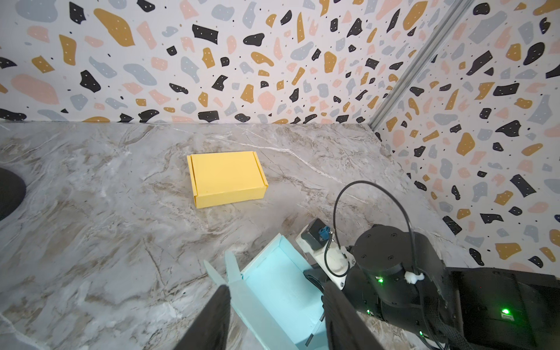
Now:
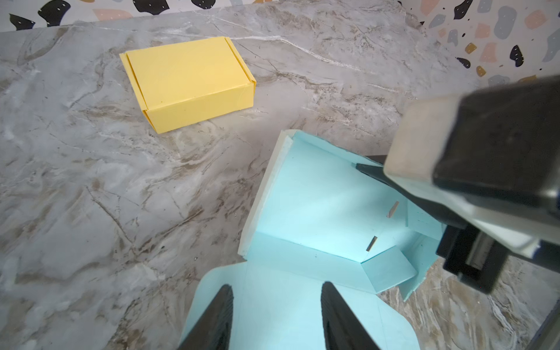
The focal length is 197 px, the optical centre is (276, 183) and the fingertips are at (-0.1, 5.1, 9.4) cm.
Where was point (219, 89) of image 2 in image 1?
[244, 188]
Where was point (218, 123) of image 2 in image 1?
[237, 206]
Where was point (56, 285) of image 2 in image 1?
[109, 307]
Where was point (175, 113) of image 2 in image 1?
[212, 198]
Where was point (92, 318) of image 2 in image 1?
[128, 337]
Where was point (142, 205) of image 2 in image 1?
[176, 258]
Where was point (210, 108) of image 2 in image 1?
[235, 197]
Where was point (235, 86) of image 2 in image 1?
[254, 187]
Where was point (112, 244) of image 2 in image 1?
[151, 284]
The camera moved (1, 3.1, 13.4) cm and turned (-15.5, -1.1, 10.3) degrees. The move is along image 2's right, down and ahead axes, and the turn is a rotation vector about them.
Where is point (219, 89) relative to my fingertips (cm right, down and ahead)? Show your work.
Same point in image 1: (244, 188)
Lens distortion: small, but non-square pixels can throw off triangulation
Depth by eye ≈ 27.0 cm
Right of the camera ≈ -7.8 cm
Down from the camera ≈ -12.2 cm
From the fingertips = (right, down, depth) − fingertips = (-7.8, -12.2, 27.0) − (-0.1, 5.1, 9.4) = (-7.7, -17.3, 17.6) cm
Between the fingers? no
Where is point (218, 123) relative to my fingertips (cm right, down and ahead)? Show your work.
Same point in image 1: (237, 206)
Lens distortion: small, but non-square pixels can throw off triangulation
Depth by eye ≈ 30.0 cm
Right of the camera ≈ -8.8 cm
Down from the camera ≈ -8.6 cm
From the fingertips = (right, down, depth) − fingertips = (-8.8, -8.6, 30.0) − (-0.1, 5.1, 9.4) = (-8.7, -13.7, 20.6) cm
Between the fingers? no
